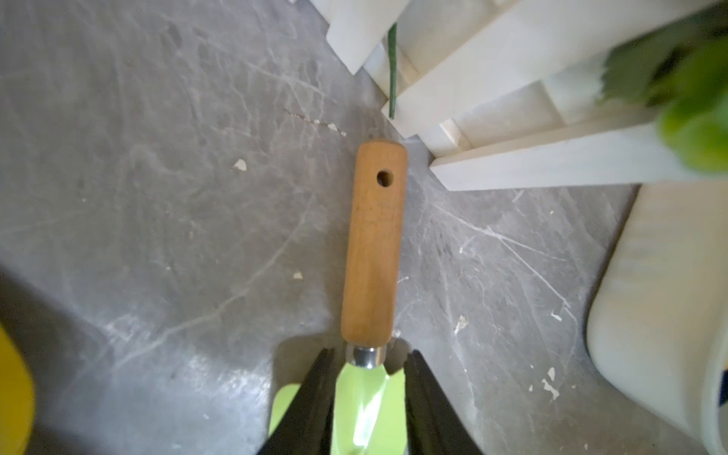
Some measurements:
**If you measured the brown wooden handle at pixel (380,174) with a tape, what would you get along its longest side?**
7.9 centimeters

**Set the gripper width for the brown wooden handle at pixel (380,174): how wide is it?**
2.2 centimeters

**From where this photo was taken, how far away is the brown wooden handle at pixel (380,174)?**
10.6 centimeters

